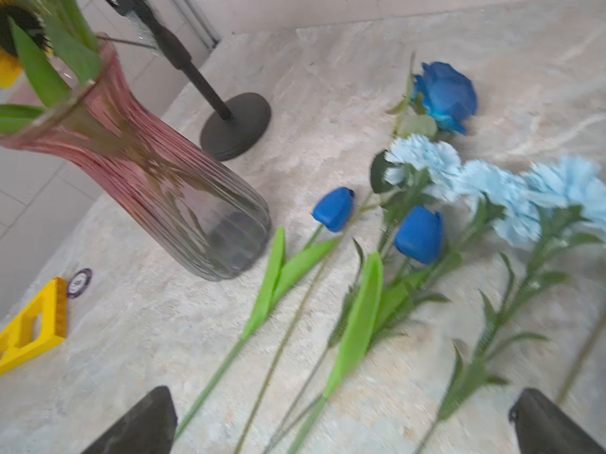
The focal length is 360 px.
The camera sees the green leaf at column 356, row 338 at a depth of 10.5in.
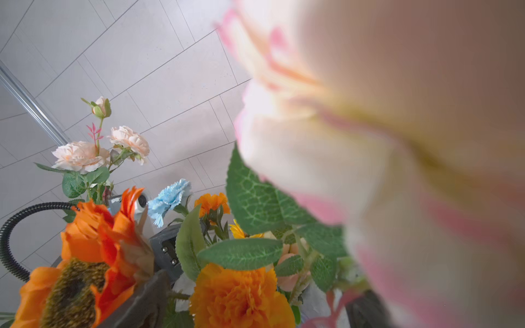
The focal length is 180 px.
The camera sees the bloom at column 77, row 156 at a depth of 11.9in.
